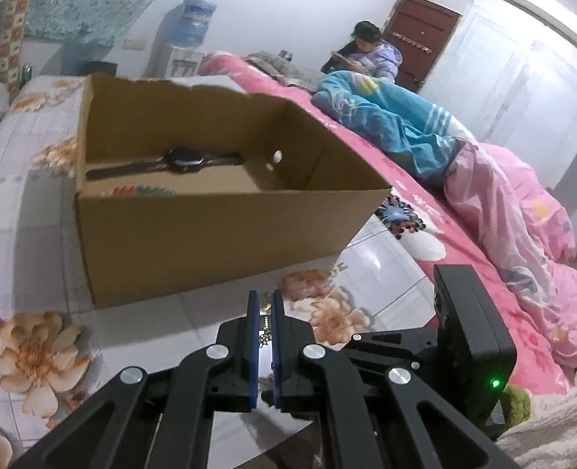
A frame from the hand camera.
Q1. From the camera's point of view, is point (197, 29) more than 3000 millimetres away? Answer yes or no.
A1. No

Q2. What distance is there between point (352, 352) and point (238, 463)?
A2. 122 millimetres

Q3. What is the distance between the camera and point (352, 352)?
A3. 198 millimetres

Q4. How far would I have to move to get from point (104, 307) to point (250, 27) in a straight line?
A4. 2397 millimetres

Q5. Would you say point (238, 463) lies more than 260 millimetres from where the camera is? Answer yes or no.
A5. No

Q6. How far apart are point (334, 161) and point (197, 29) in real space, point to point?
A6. 1905 millimetres

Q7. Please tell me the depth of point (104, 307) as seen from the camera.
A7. 176 millimetres

